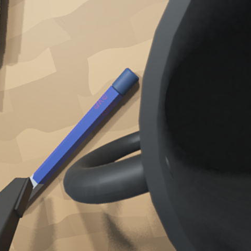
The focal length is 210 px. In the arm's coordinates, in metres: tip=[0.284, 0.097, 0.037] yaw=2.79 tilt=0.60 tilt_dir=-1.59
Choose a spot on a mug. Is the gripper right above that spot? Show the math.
Mug: pixel (236, 128)
Spot straight below the gripper: (124, 173)
Offset right in the image ≈ 0.065 m
Offset up in the image ≈ 0.034 m
Image right, in the arm's axes = (cos(yaw), sin(yaw)) = (cos(2.79), sin(2.79)) = (-0.939, 0.344)
Image up, in the arm's axes = (-sin(yaw), cos(yaw)) = (-0.344, -0.939)
Move = offset right × image right + offset up × image up = 0.065 × (-0.939, 0.344) + 0.034 × (-0.344, -0.939) = (-0.073, -0.010) m
Target = tip + move = (0.284, 0.097) + (-0.073, -0.010) = (0.211, 0.087) m
Length of the move = √((-0.073)² + (-0.010)²) = 0.074 m
Lined up (within 0.02 m)? 0.074 ≥ 0.02, so no
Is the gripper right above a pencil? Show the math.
Pencil: pixel (84, 128)
Spot straight below the gripper: (124, 173)
Offset right in the image ≈ -0.024 m
Offset up in the image ≈ 0.032 m
Image right, in the arm's axes = (cos(yaw), sin(yaw)) = (cos(2.79), sin(2.79)) = (-0.939, 0.344)
Image up, in the arm's axes = (-sin(yaw), cos(yaw)) = (-0.344, -0.939)
Move = offset right × image right + offset up × image up = -0.024 × (-0.939, 0.344) + 0.032 × (-0.344, -0.939) = (0.012, -0.038) m
Target = tip + move = (0.284, 0.097) + (0.012, -0.038) = (0.296, 0.059) m
Length of the move = √(0.012² + (-0.038)²) = 0.040 m
Lined up (within 0.02 m)? 0.040 ≥ 0.02, so no
